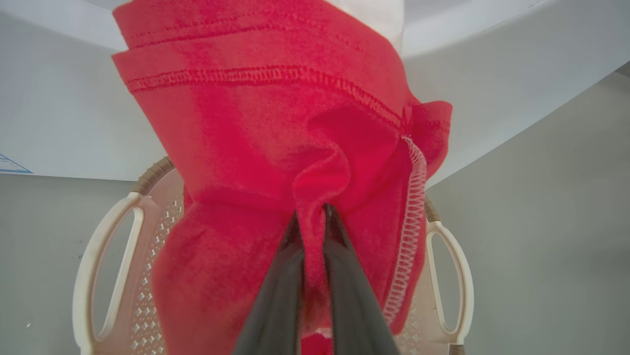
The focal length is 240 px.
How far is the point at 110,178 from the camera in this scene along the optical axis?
336 millimetres

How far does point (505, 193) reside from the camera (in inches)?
21.47

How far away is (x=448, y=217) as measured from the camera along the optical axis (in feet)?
1.57

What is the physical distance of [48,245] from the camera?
0.29 metres

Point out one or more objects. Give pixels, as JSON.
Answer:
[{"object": "red clothes", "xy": [276, 148]}, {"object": "cream basket", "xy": [106, 246]}]

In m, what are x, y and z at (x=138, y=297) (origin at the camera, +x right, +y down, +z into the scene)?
(-0.153, 0.094, 0.201)

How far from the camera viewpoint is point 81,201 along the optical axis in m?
0.32

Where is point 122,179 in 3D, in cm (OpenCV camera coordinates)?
(-28.0, -1.3, 34.0)

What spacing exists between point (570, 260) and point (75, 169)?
3.242ft

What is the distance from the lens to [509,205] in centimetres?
54.3

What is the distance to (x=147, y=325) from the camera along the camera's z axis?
20.1cm

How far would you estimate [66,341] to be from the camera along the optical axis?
0.26 m

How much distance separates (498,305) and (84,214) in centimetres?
70.0
